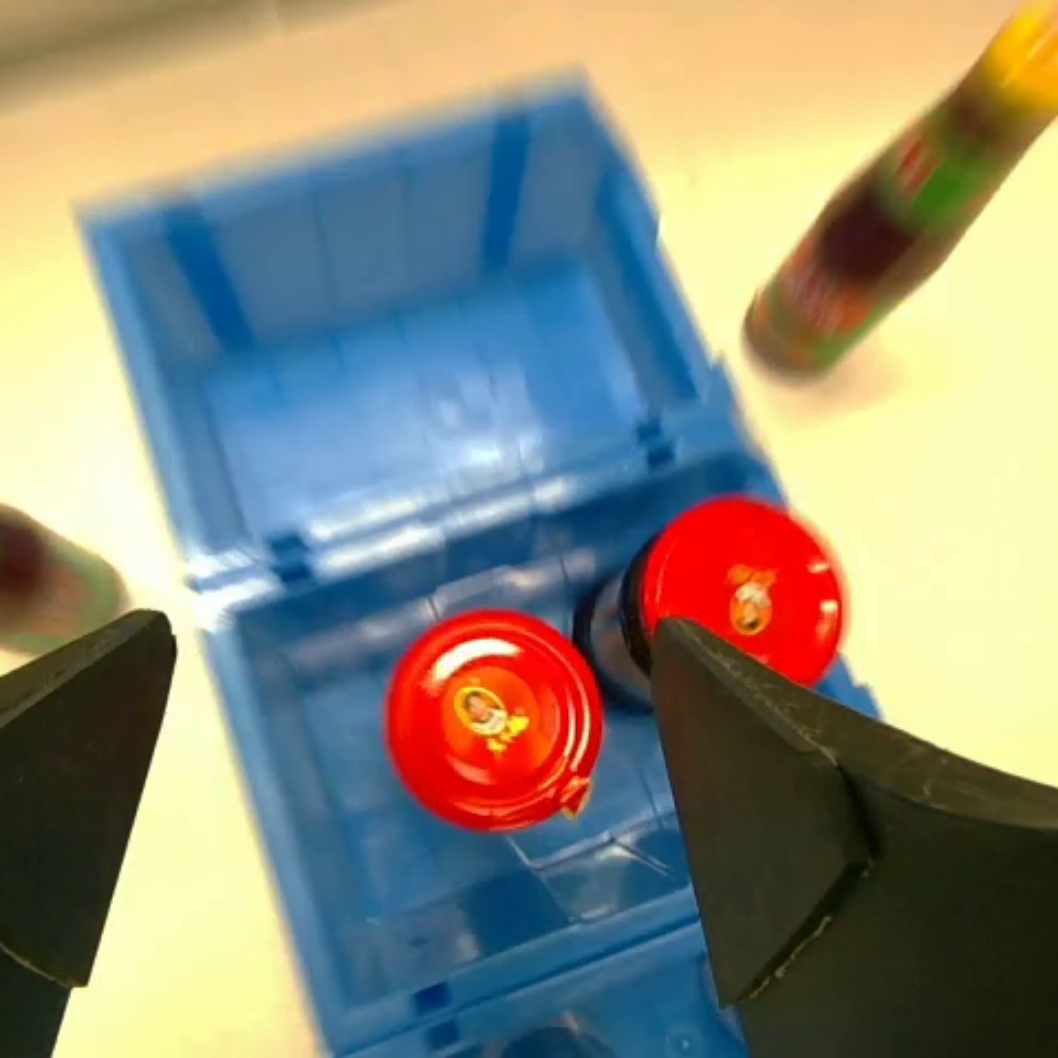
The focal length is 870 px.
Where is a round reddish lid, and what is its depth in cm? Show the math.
Pixel: (494, 704)
Opposite edges: (472, 613), (515, 827)
Size in pixels = √((515 − 472)² + (827 − 613)²) = 218 px
True size ≈ 6.5 cm
Distance = focal length × true size ÷ size in pixels = 870 × 6.5 ÷ 218 = 25.9 cm
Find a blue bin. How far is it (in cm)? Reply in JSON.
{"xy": [433, 391], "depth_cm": 43.3}
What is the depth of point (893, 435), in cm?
43.7
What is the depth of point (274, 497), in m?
0.418
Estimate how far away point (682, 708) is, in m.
0.130
